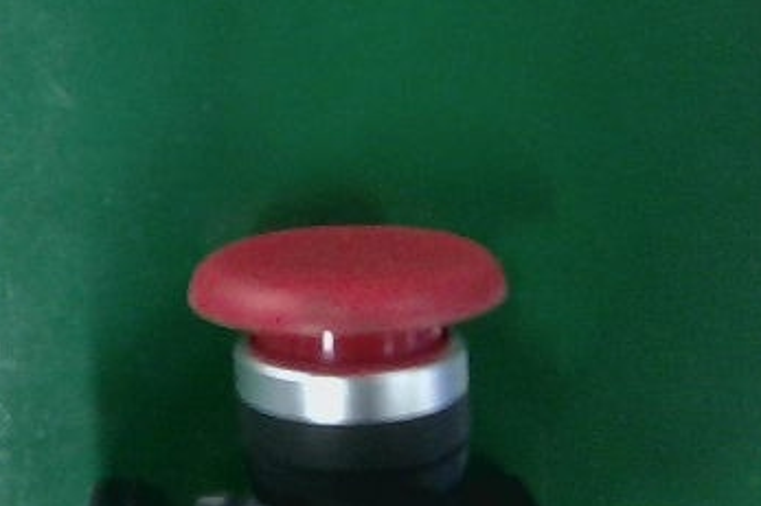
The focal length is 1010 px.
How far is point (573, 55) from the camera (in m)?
0.147
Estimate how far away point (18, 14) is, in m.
0.148
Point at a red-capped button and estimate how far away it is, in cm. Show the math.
Position in the image: (343, 299)
Edge pixels: (189, 299), (503, 299)
Size in the image = 503 - 189 = 314 px
Actual size ≈ 4.2 cm
Depth = focal length * actual size / size in the image = 1010 * 4.2 / 314 = 13.5 cm
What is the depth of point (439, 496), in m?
0.134
